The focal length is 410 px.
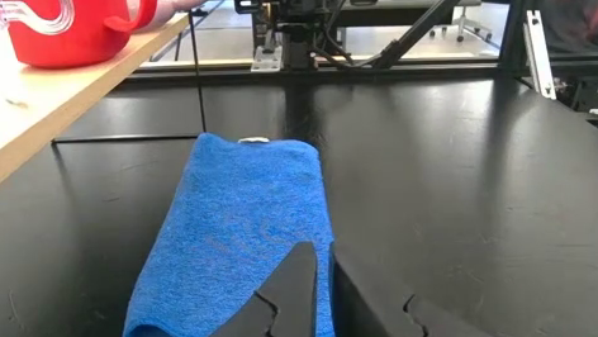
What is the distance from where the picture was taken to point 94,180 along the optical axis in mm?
428

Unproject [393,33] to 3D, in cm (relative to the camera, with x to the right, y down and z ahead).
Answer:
(23.4, -33.5, 104.8)

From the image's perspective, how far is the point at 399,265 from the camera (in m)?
0.302

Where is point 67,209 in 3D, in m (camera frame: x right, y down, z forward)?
(-0.221, 0.039, 0.380)

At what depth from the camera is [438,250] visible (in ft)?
1.042

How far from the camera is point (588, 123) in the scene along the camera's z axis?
521mm

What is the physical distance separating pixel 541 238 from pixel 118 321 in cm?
32.1

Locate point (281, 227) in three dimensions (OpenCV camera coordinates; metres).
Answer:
(-0.014, 0.049, 0.338)

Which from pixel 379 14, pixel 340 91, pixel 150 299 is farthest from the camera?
pixel 379 14

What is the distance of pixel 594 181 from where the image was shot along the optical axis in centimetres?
40.0

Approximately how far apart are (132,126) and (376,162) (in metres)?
0.333

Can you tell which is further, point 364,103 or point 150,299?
point 364,103

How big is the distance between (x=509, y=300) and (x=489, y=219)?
9.4 cm

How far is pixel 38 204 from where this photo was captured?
1.281ft

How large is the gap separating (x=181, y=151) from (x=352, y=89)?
0.304 m

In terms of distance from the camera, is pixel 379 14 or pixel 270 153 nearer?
pixel 270 153

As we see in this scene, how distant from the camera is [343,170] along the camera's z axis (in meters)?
0.435

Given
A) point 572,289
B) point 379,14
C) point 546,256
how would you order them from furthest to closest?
point 379,14 > point 546,256 > point 572,289

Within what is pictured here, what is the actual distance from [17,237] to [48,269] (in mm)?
65

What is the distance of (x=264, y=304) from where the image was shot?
0.069 metres

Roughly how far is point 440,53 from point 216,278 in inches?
27.42

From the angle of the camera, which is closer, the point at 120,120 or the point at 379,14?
the point at 120,120

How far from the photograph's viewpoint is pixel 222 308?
0.852 feet
